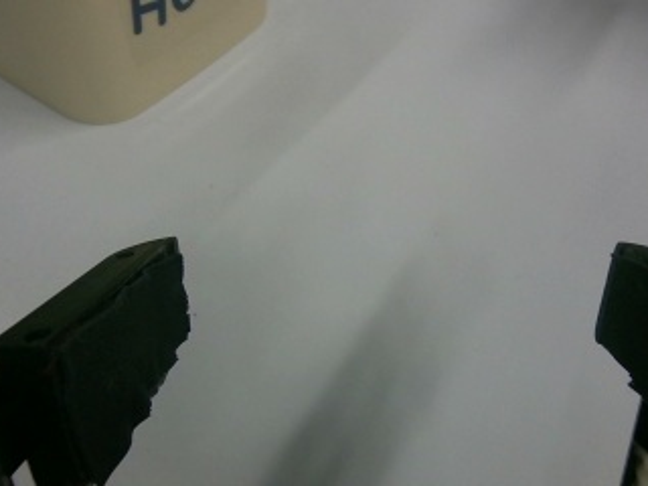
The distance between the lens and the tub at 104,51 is nineteen centimetres.
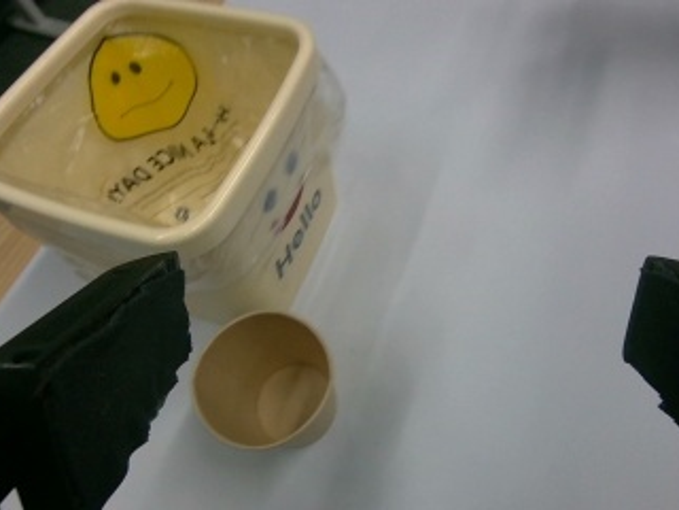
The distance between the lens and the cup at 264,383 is thirty-two centimetres.
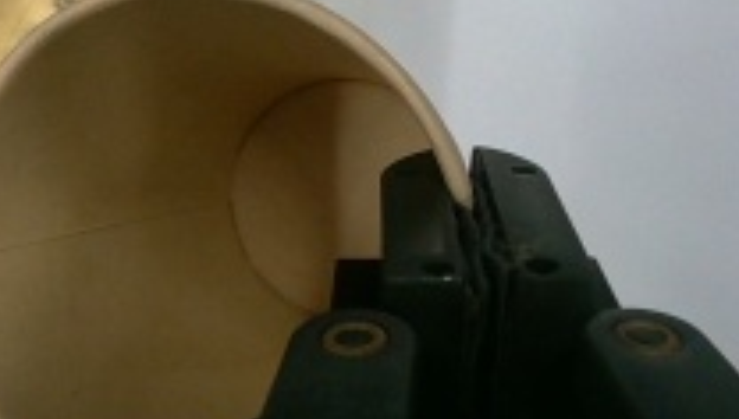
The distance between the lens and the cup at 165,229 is sixteen centimetres.
